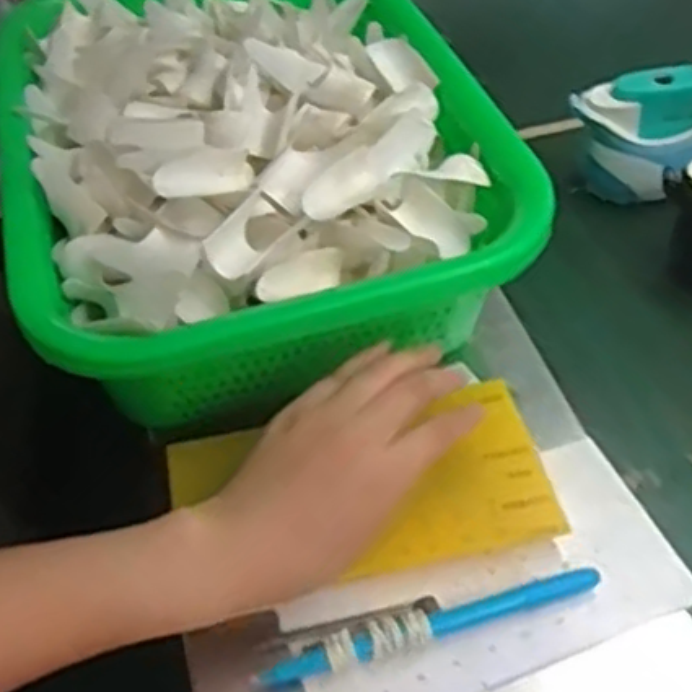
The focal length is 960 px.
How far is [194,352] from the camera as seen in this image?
47.9 centimetres

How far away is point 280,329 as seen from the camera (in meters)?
0.478

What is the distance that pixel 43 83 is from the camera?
62.3 centimetres

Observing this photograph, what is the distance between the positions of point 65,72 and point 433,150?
0.252 m

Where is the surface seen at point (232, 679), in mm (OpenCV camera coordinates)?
(-55, 151, 472)

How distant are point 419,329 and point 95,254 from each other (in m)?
0.185

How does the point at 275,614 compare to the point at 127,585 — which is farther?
the point at 275,614

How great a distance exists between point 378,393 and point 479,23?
0.635m

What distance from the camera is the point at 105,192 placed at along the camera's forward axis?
0.538m

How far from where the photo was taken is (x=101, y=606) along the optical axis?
17.41 inches

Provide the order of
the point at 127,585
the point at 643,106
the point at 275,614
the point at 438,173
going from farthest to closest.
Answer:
1. the point at 643,106
2. the point at 438,173
3. the point at 275,614
4. the point at 127,585

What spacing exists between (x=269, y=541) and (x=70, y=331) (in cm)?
13.6

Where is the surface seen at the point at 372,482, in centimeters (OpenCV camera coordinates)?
(1.0, 6.1, 46.8)

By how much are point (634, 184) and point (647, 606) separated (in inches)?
12.73

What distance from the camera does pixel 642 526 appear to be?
521 mm

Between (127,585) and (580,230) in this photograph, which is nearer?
(127,585)

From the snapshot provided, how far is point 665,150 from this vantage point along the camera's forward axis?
0.688 m

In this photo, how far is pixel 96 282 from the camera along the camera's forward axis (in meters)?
0.517

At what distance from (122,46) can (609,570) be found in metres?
0.446

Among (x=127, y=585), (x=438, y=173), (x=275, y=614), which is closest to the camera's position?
(x=127, y=585)

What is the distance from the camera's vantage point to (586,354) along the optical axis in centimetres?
66.9

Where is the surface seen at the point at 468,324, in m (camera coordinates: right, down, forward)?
(0.072, -0.015, 0.595)
